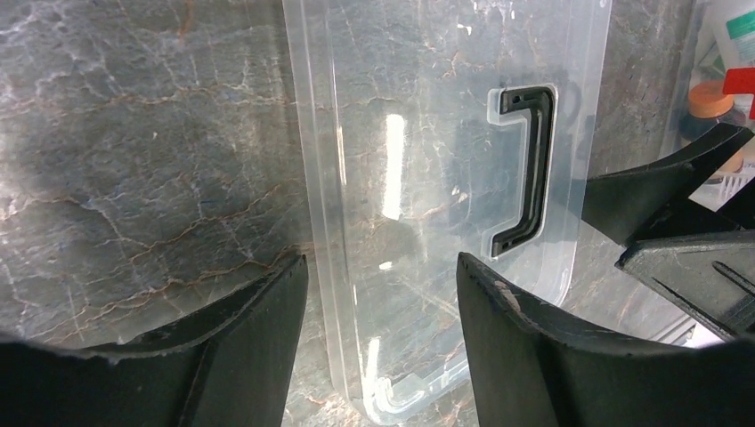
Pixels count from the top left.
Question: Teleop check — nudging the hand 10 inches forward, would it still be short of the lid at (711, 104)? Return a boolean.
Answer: False

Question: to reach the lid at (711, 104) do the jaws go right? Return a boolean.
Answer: True

